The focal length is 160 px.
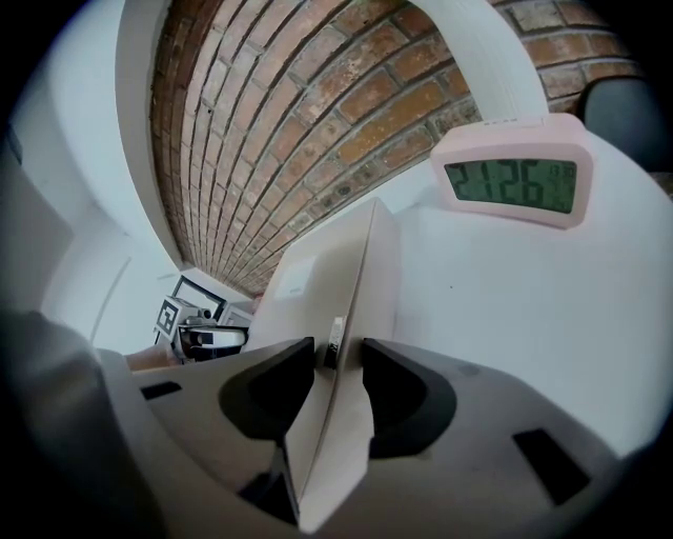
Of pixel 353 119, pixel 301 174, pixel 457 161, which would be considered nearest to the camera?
pixel 457 161

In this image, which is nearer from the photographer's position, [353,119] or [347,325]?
[347,325]

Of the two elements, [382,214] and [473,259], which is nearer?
[473,259]

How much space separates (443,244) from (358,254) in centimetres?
9.8

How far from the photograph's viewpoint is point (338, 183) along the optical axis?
370 mm

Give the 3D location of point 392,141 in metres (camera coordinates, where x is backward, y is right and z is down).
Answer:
(-0.257, 0.107, -0.237)

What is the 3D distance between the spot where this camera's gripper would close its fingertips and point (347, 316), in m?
0.02

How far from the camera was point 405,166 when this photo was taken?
291mm

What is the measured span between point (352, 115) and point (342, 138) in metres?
0.05

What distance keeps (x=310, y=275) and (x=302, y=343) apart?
3.32 inches

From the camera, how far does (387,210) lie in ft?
0.60

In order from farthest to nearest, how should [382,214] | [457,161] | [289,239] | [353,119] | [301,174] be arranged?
[289,239] → [301,174] → [353,119] → [382,214] → [457,161]

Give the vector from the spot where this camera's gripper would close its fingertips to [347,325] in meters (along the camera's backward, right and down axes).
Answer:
(-0.009, 0.014, -0.006)

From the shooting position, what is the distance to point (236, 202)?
0.51 m

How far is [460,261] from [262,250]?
2.644ft

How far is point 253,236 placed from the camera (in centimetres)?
67.9

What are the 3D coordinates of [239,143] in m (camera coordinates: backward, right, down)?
(-0.320, -0.257, -0.313)

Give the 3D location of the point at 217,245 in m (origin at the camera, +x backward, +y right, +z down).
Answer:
(-0.889, -0.780, -0.114)

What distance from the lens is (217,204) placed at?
549 millimetres

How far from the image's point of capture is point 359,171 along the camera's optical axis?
1.079ft

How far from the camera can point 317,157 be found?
0.32 meters

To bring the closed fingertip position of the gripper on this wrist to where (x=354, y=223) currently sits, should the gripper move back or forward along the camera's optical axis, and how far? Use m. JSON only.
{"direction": "forward", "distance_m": 0.057}

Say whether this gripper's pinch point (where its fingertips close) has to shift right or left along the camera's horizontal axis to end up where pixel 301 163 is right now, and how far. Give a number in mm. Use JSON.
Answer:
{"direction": "left", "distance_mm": 81}

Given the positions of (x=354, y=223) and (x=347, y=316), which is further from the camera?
(x=354, y=223)

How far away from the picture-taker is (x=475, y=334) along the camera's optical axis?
9.2 centimetres

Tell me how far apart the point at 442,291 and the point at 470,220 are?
86 millimetres

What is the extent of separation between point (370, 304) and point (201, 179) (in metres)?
0.71
